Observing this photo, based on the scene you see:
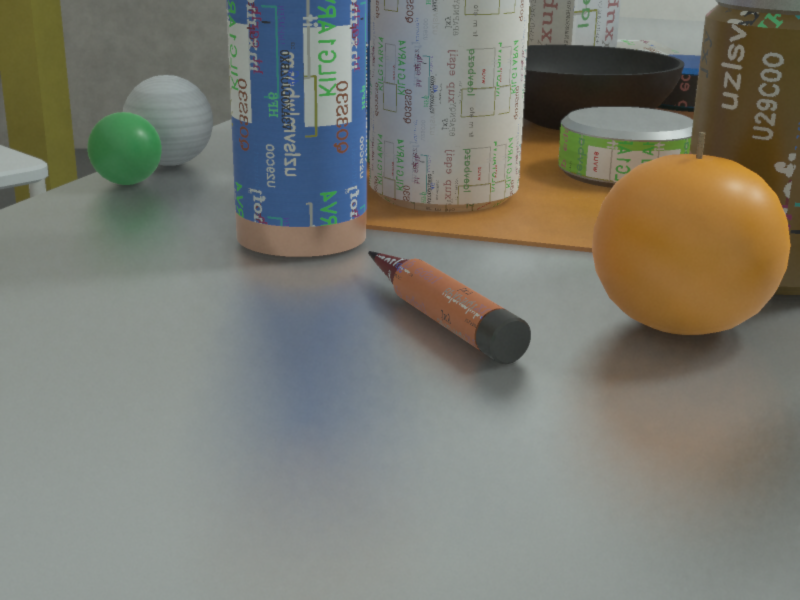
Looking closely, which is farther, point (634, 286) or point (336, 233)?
point (336, 233)

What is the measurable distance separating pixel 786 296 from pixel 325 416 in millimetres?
234

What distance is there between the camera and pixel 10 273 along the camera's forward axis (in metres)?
0.490

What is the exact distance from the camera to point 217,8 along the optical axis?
3.785 metres

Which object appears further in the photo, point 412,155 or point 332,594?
point 412,155

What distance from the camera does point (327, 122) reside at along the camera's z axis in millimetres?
491

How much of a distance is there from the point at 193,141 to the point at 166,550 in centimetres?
41.3

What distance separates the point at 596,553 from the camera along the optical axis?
29.0 centimetres

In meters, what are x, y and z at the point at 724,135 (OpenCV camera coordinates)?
(0.141, -0.071, 0.459)

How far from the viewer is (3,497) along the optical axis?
0.312 meters

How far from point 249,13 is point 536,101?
12.81 inches

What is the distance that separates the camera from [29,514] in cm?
30.3

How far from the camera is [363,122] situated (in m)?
0.511

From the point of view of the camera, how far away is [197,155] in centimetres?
70.8

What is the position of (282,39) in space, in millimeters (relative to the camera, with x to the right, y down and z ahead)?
(-53, -117, 474)

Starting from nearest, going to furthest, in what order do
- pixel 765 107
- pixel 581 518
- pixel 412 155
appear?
pixel 581 518, pixel 765 107, pixel 412 155

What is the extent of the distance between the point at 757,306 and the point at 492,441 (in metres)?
0.133
